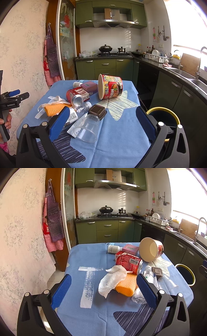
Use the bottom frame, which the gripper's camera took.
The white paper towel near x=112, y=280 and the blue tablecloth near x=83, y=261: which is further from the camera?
the blue tablecloth
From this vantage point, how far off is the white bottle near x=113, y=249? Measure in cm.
roughly 45.5 cm
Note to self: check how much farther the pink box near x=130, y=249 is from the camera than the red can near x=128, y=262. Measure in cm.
roughly 10.1 cm
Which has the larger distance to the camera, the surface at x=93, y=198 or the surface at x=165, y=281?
the surface at x=93, y=198
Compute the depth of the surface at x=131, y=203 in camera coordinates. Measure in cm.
roughly 180.2 cm
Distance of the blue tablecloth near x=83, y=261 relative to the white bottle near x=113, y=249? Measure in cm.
roughly 18.6 cm
